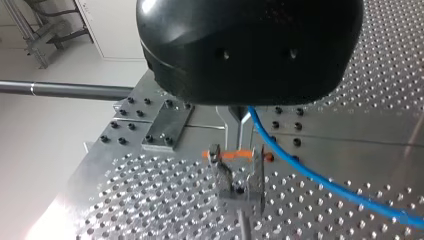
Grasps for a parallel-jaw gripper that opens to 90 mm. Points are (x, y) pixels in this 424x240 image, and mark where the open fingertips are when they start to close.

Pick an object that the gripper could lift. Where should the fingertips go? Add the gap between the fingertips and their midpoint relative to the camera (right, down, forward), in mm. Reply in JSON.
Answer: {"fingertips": [[195, 145], [287, 206]], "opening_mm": 75, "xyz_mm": [13, 27, 189]}

